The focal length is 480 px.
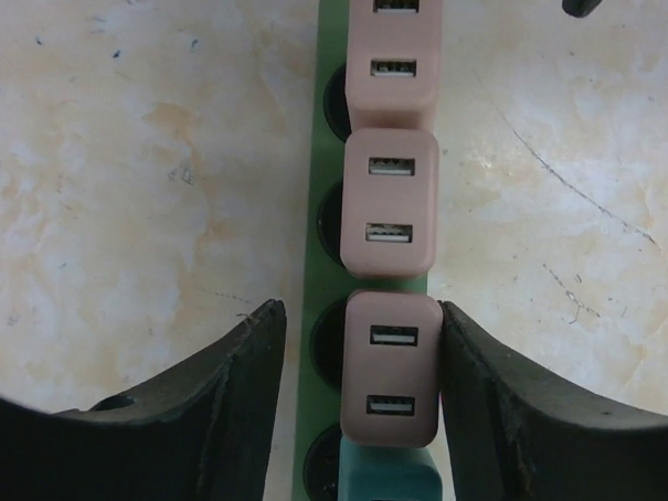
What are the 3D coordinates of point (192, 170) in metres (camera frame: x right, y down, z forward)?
(-0.061, -0.034, 0.209)

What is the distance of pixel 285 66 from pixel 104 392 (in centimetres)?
15.9

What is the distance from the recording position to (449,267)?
200mm

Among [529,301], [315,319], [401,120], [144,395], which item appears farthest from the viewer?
[529,301]

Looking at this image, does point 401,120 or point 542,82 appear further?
point 542,82

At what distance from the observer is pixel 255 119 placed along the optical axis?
209 millimetres

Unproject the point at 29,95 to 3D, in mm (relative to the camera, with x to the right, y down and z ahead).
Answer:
(-133, -68, 215)

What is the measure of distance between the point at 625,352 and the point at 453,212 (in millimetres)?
94

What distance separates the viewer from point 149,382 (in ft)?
0.293

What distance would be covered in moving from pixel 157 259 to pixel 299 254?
6.1 cm

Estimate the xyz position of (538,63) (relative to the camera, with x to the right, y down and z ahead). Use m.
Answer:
(0.090, -0.082, 0.204)

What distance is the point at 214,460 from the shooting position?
0.076 m

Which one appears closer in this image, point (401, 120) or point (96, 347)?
point (401, 120)

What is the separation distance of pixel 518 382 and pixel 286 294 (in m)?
0.131

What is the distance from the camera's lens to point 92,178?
8.30 inches

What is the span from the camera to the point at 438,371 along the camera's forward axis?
0.122m

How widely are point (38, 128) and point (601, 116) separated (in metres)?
0.246

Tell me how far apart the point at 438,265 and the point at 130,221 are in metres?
0.133

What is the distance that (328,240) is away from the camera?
0.555 ft

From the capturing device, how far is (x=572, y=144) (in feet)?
0.659

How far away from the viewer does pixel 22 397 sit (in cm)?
20.6

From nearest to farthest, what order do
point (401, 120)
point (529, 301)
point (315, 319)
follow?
point (401, 120)
point (315, 319)
point (529, 301)

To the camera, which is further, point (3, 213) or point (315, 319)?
point (3, 213)
